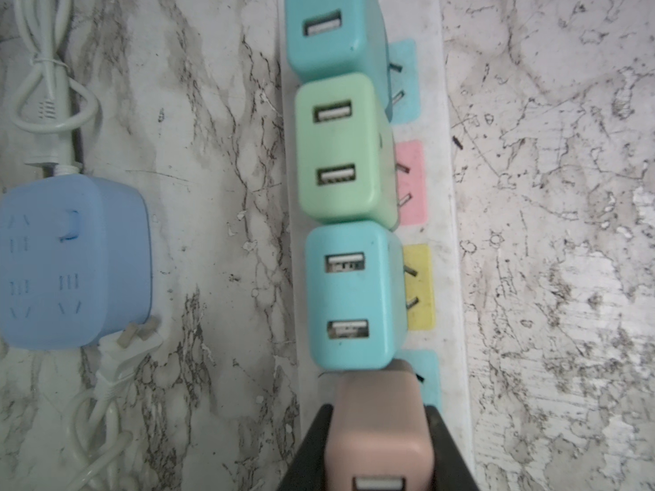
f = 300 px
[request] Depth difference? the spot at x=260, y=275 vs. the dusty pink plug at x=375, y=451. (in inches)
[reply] About 4.5 inches.
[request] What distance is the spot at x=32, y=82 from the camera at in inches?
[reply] About 9.3 inches.
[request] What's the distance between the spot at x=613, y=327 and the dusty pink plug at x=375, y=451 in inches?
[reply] About 4.9 inches.
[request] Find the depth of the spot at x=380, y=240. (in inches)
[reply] About 3.2 inches.
